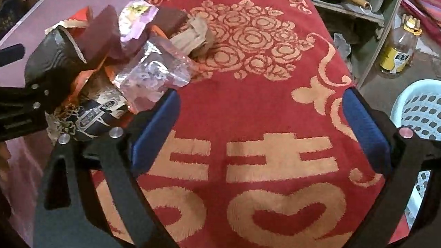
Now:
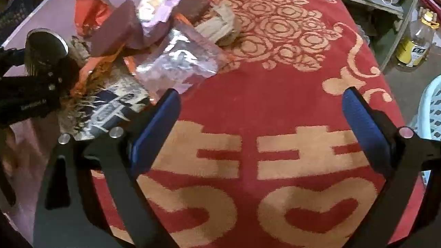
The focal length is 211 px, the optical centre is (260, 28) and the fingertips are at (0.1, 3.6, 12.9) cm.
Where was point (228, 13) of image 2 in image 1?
[201, 25]
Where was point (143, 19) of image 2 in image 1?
[121, 33]
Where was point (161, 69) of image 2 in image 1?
[137, 78]
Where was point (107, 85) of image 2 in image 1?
[90, 94]
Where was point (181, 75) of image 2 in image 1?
[156, 84]
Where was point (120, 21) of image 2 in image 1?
[104, 31]
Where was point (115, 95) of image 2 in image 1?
[97, 103]
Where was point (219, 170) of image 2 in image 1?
[190, 173]
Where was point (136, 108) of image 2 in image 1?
[115, 114]
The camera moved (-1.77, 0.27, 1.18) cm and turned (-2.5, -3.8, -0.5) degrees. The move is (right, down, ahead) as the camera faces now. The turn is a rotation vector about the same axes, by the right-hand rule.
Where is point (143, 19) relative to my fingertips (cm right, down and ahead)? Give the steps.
Match in image 1: (121, 33)
Lens distortion: too large to triangulate
Depth by eye ≈ 19.8 cm
Right of the camera ≈ -12.2 cm
Down from the camera ≈ -1.0 cm
From the fingertips = (right, down, depth) − fingertips = (-12.2, -1.0, 19.8) − (0.1, 3.6, 12.9) = (-12.3, -4.6, 6.9) cm
Between the fingers? no
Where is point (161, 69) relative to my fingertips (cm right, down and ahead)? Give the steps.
Match in image 1: (137, 78)
Lens distortion: too large to triangulate
Depth by eye ≈ 17.4 cm
Right of the camera ≈ -9.0 cm
Down from the camera ≈ 3.7 cm
From the fingertips = (right, down, depth) − fingertips = (-9.0, 3.7, 17.4) − (0.1, 3.6, 12.9) = (-9.1, 0.1, 4.5) cm
Between the fingers? no
